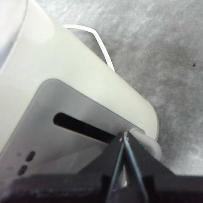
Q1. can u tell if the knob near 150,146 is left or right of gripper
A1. right

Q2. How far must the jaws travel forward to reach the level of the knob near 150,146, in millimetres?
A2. 21

